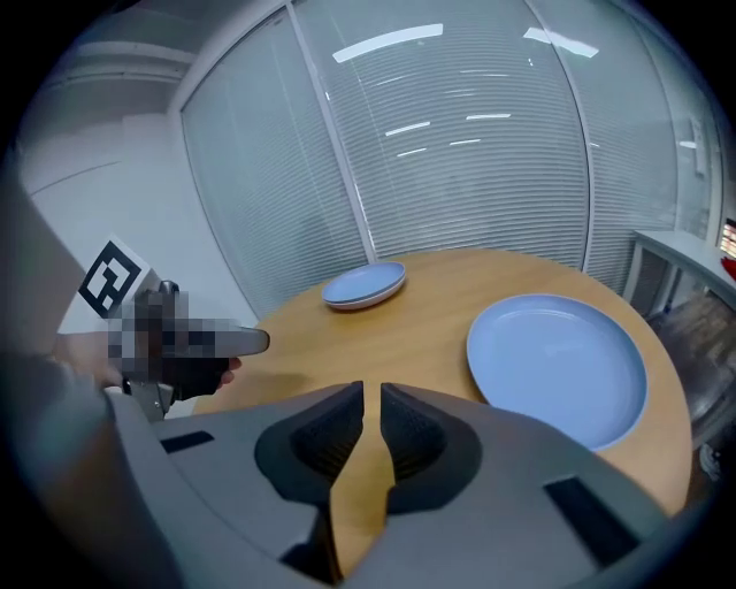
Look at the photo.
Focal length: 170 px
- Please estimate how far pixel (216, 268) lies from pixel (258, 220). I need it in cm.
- about 58 cm
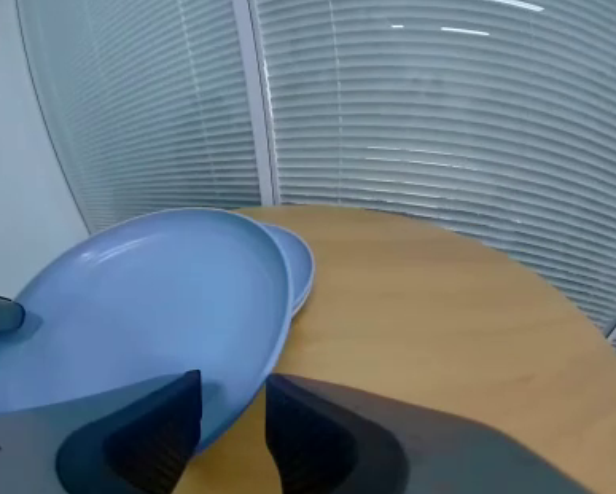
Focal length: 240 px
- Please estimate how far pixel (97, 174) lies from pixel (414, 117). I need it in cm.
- about 115 cm
